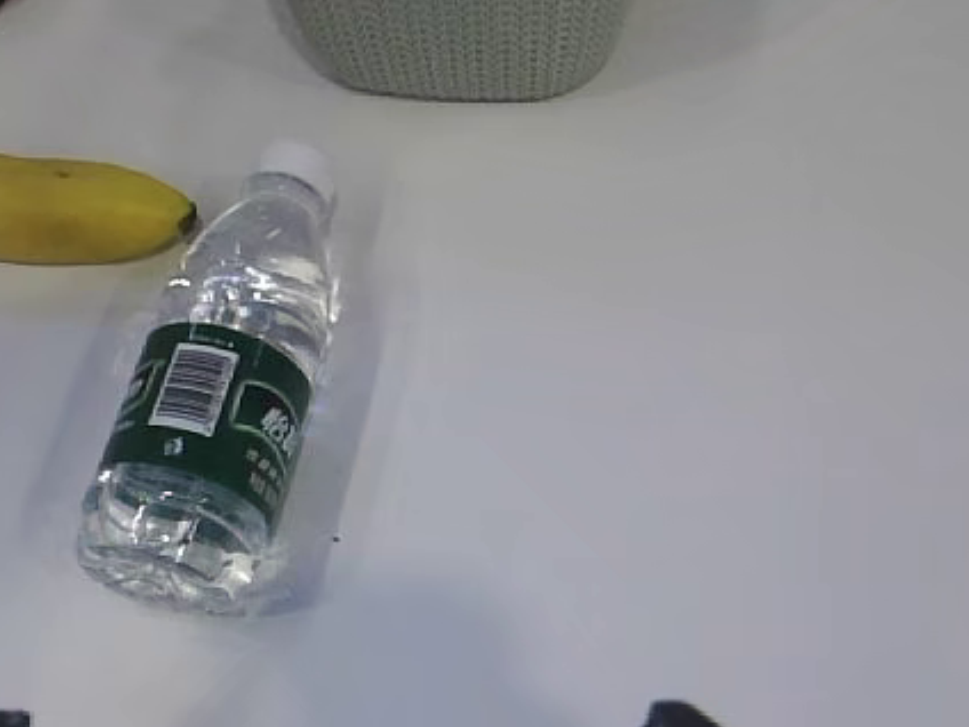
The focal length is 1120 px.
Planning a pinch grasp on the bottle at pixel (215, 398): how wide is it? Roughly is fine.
6 cm
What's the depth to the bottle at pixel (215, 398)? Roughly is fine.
36 cm
